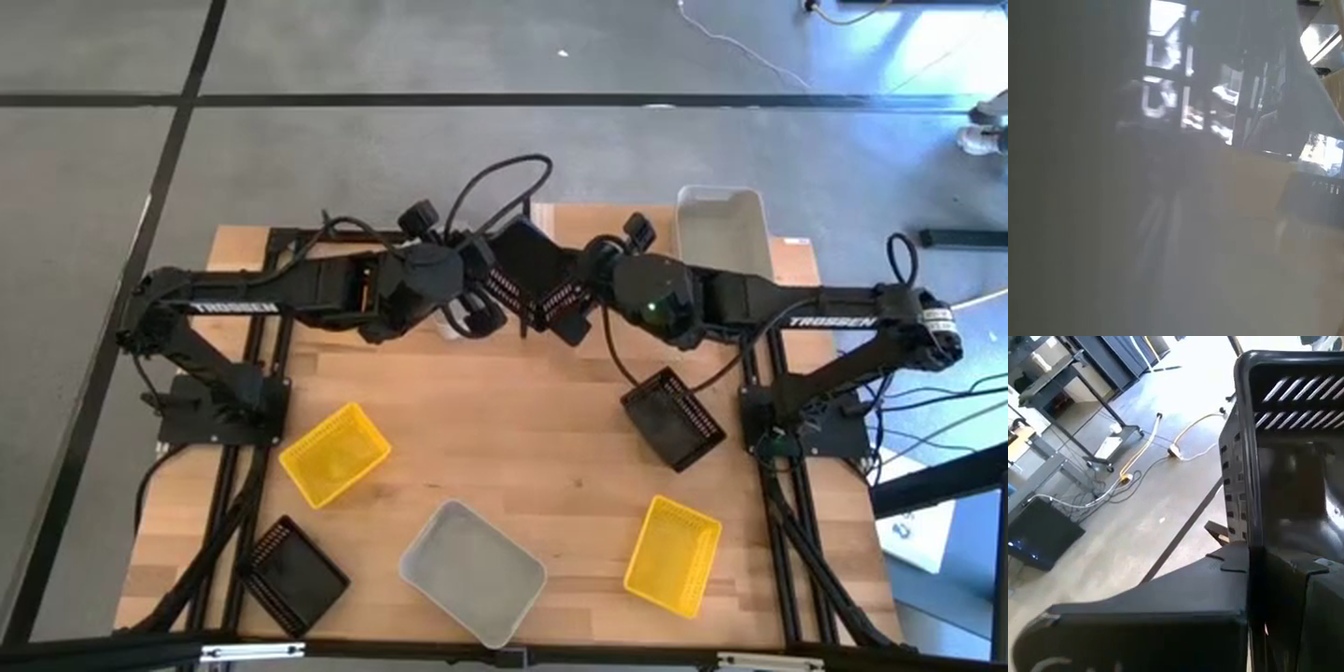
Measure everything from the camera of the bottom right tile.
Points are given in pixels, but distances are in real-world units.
A straight line from the spot at pixel (1116, 365) to the spot at pixel (1080, 392) would be 0.67 metres long.
A straight line from the spot at pixel (1093, 363) to the spot at pixel (1170, 406) would be 1.44 metres long.
A straight line from the spot at pixel (1059, 539) to the spot at pixel (1058, 411) would be 2.58 metres long.
From where the picture was taken, the spot at pixel (1058, 411) is about 4.77 metres away.
The depth of the spot at pixel (1093, 363) is 4.56 metres.
Weighing the spot at pixel (1080, 392) against the spot at pixel (1170, 406) for camera distance, the nearer is the spot at pixel (1170, 406).
From where the picture was taken, the spot at pixel (1084, 399) is about 4.84 metres away.
The photo places the spot at pixel (1116, 365) at a depth of 4.72 metres.
